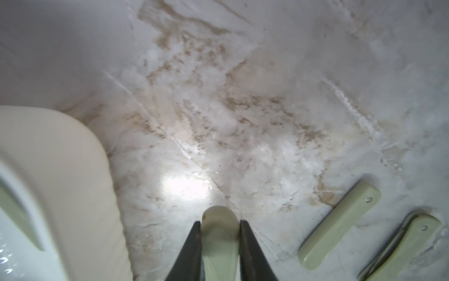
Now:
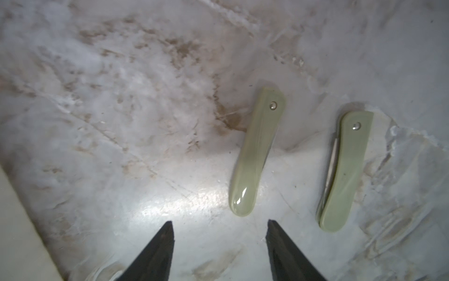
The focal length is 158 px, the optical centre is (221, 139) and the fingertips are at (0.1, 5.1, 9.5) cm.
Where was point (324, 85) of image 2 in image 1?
[409, 189]
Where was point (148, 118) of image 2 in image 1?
[258, 178]
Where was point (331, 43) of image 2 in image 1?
[430, 161]
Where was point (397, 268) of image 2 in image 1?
out of view
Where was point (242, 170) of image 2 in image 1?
[322, 238]
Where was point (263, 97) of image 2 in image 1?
[364, 191]
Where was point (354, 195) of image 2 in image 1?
[398, 272]
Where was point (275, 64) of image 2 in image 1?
[379, 165]
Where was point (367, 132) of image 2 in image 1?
[429, 234]
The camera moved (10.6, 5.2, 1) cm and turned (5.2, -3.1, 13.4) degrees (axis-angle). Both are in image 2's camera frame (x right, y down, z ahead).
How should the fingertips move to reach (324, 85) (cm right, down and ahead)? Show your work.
Same point in image 1: (409, 189)
Lens distortion: small
Without the rotation = (409, 189) rotated by (-5.2, 3.1, -13.4) degrees = (445, 158)
Parallax in x = 445 - 324 = 121 px
Pixels from centre = 445 - 221 = 224 px
Depth = (focal length * move right - pixels from centre * move ahead) / parallax = (158 * 10.6 - 224 * 1) / 121 = (1674.8 - 224) / 121 = 1450.8 / 121 = 12.0 cm
Right of the camera ~ 7.8 cm
Down from the camera ~ -3.8 cm
Offset = (right, down, depth) - fingertips = (7.8, -3.8, 12.0) - (0.1, 5.1, 9.5) = (7.7, -8.9, 2.5) cm
Between the fingers? no
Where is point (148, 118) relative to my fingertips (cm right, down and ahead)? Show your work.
Same point in image 1: (258, 178)
Lens distortion: small
Without the rotation = (258, 178) rotated by (-5.2, 3.1, -13.4) degrees = (278, 183)
Parallax in x = 278 - 148 = 130 px
Pixels from centre = 278 - 221 = 57 px
Depth = (focal length * move right - pixels from centre * move ahead) / parallax = (158 * 10.6 - 57 * 1) / 130 = (1674.8 - 57) / 130 = 1617.8 / 130 = 12.4 cm
Right of the camera = (x - centre x) * depth / focal length = (148 - 221) * 12.4 / 158 = -5.7 cm
Down from the camera = (y - centre y) * depth / focal length = (118 - 139) * 12.4 / 158 = -1.6 cm
Offset = (right, down, depth) - fingertips = (-5.7, -1.6, 12.4) - (0.1, 5.1, 9.5) = (-5.8, -6.7, 2.9) cm
Between the fingers? no
